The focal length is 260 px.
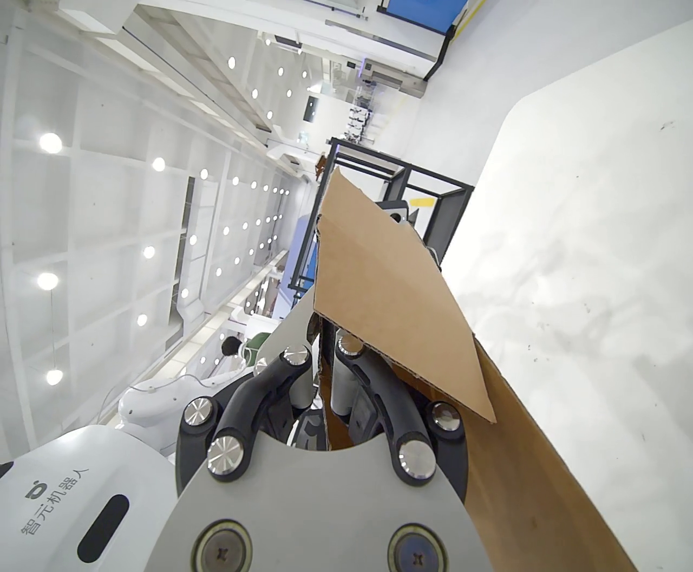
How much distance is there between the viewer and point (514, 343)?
1.222 feet

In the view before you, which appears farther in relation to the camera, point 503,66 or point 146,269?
point 146,269

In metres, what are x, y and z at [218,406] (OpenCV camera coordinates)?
(-0.033, 0.038, 0.077)

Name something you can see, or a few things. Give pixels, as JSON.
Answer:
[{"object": "cardboard wall", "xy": [391, 304]}]

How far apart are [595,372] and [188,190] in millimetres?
5001

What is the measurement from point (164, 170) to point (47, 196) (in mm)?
1523

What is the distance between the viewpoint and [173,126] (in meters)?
3.552

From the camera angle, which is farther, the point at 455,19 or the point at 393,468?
the point at 455,19

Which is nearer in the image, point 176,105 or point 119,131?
point 119,131

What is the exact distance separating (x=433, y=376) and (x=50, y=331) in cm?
393.9

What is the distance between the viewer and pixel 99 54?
2384 mm

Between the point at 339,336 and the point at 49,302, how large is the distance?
379.4cm

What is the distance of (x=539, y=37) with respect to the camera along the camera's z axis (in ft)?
4.584

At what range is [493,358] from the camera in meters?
0.405

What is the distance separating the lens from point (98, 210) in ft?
9.376

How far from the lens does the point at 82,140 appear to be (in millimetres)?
2488

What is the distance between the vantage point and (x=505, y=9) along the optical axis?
1826 millimetres

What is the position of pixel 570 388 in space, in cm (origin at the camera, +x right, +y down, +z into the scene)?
(28.0, 12.8, 27.6)
